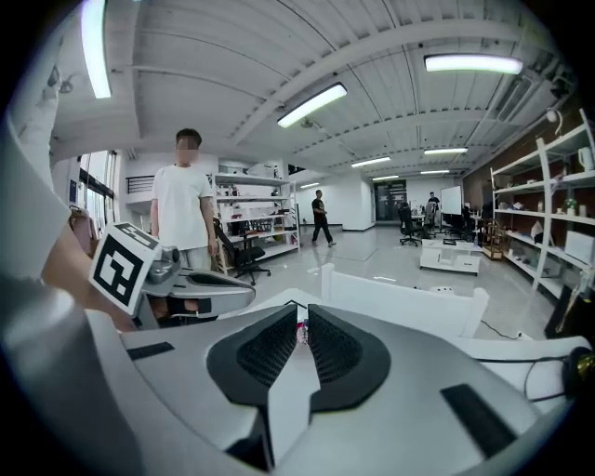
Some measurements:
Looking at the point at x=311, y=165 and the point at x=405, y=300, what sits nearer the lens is the point at x=405, y=300.
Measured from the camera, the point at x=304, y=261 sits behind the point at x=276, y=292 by 3.6 ft.
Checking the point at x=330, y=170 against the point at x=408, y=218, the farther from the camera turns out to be the point at x=330, y=170.
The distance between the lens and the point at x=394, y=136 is 8.9 ft.
